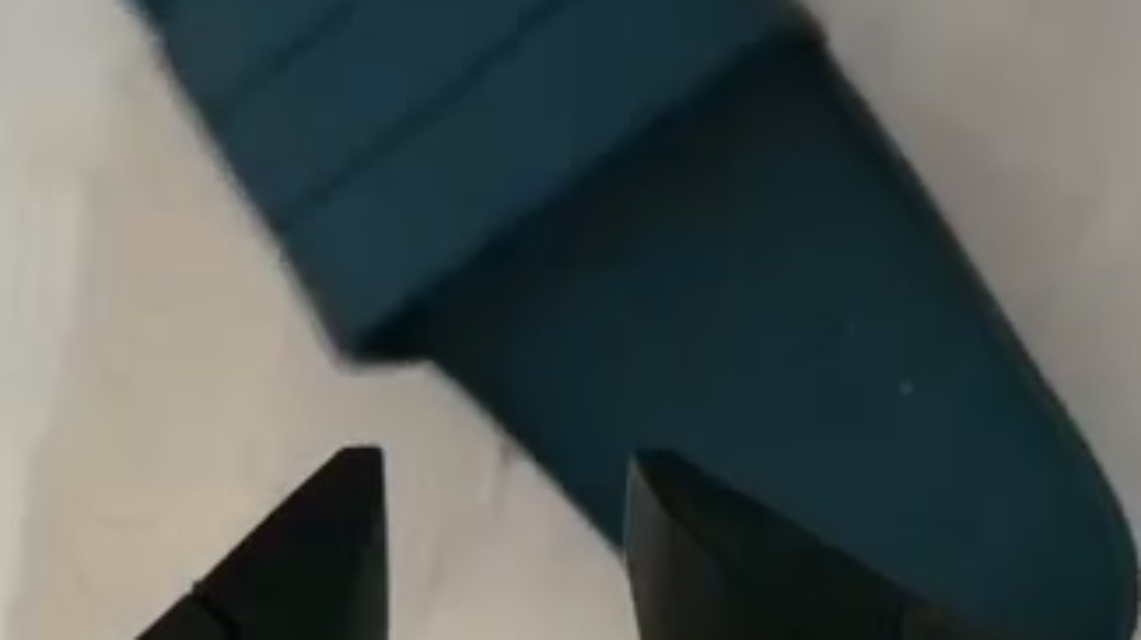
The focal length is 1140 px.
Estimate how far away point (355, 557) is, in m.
0.08
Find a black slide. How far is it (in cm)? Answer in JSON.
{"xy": [642, 302], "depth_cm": 19.8}
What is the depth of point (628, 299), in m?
0.20
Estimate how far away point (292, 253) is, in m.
0.18
